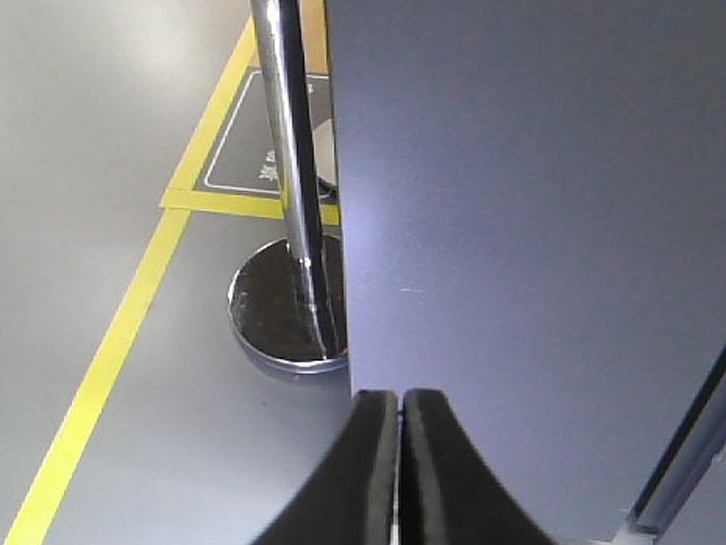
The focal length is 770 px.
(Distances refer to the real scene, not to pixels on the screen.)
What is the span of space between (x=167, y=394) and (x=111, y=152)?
2.063 ft

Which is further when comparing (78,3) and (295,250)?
(78,3)

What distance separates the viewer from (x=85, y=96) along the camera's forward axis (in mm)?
1805

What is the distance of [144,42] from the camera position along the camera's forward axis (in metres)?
1.917

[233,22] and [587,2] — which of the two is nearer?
[587,2]

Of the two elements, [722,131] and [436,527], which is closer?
[436,527]

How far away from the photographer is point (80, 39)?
1.943m

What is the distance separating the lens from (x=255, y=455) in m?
1.230

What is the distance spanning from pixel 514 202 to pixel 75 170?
1.284 meters

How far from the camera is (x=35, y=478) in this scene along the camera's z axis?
123.3 cm

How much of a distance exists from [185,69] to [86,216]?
1.542 ft

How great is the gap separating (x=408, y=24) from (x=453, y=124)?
0.085 metres

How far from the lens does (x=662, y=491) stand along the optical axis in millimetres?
963

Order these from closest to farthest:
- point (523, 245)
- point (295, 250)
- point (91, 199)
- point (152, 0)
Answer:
point (523, 245)
point (295, 250)
point (91, 199)
point (152, 0)

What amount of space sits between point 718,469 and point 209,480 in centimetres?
72.9

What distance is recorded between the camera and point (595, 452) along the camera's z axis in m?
0.872

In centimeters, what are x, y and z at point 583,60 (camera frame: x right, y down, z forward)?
(14.4, -13.8, 49.4)

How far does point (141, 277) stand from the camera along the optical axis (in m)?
1.468

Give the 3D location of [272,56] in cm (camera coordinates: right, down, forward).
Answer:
(-11.3, -27.5, 99.3)

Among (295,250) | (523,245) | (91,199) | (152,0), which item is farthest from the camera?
(152,0)

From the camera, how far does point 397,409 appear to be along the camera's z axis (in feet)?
0.372

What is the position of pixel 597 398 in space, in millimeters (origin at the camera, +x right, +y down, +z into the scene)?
(241, 130, 787)

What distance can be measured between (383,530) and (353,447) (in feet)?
0.057
